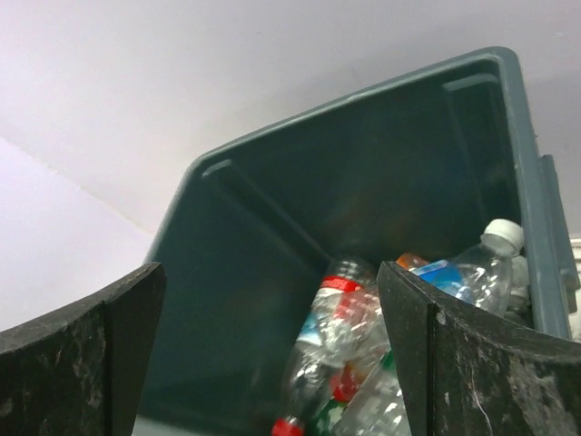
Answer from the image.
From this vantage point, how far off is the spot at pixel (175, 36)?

That's 405 mm.

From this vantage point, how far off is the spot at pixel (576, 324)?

That's 443 mm.

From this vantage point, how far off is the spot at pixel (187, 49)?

That's 417 mm.

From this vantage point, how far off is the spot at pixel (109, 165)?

That's 692 mm.

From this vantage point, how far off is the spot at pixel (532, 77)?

That's 338 mm.

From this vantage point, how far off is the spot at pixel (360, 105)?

That's 326 mm.

